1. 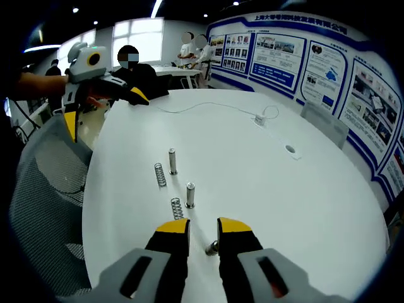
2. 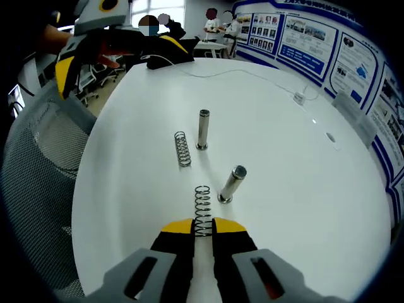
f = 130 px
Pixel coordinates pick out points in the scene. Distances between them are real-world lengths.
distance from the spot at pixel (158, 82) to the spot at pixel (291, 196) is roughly 41.9 cm
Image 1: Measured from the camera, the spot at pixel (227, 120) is 48.5 cm away.
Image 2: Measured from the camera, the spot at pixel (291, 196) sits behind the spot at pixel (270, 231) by 2.9 cm.
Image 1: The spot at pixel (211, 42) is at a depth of 313.1 cm.
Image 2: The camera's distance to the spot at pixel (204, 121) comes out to 15.0 cm.
